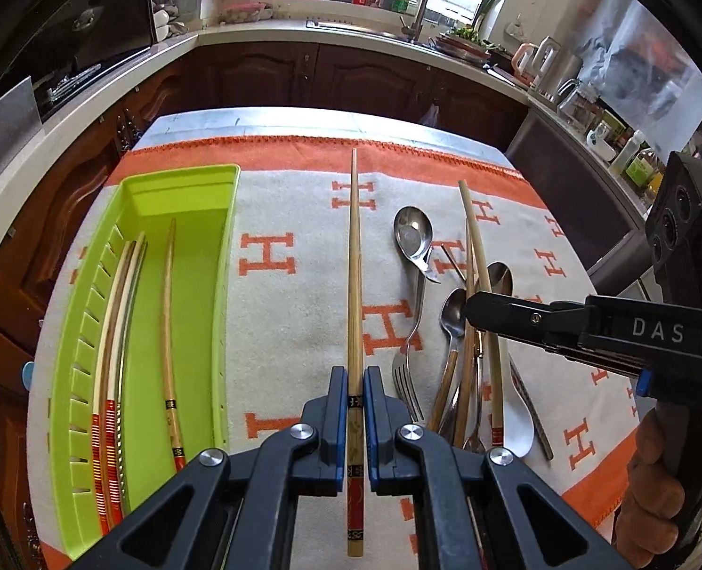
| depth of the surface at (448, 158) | 40.7 centimeters |
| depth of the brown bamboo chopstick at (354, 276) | 15.6 centimeters |
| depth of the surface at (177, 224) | 22.9 centimeters |
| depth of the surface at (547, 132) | 70.0 centimeters |
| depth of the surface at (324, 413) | 8.8 centimeters |
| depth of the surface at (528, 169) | 81.6 centimeters |
